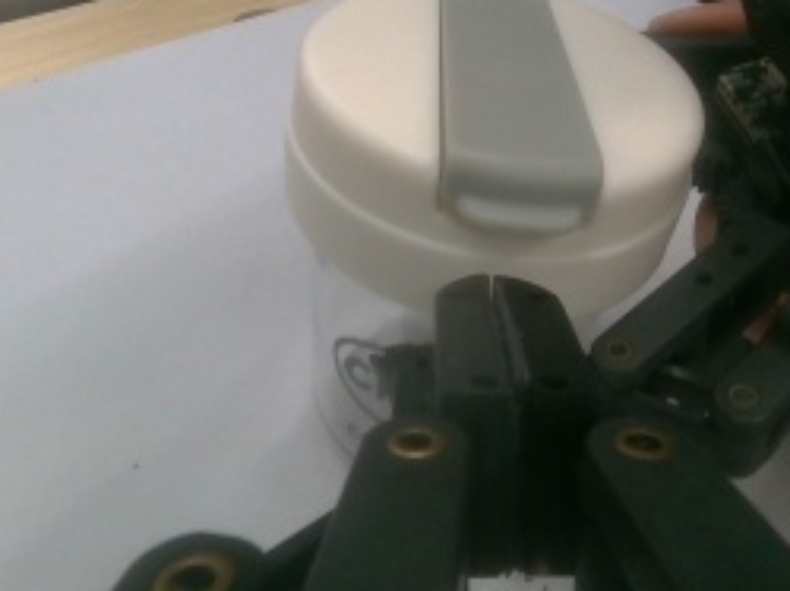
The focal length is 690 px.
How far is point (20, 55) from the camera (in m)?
0.364
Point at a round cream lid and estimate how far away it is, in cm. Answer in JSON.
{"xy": [497, 127], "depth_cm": 11.1}
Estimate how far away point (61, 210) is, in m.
0.255
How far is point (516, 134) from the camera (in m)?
0.111
